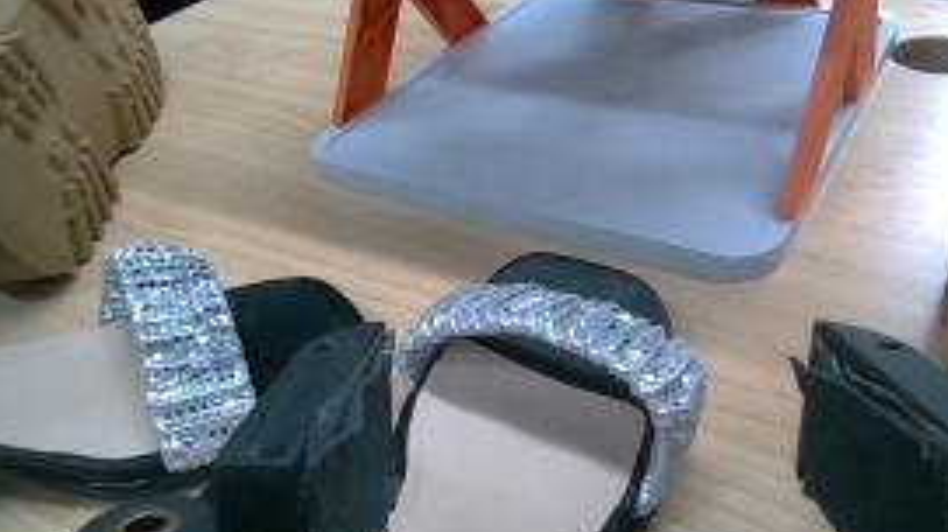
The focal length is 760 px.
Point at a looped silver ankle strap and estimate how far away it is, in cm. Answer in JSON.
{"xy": [162, 288], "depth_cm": 25.0}
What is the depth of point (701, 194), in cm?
32.4
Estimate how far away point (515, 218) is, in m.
0.334
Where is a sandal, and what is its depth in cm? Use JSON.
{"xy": [547, 418], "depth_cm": 23.2}
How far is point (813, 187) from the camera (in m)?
0.326
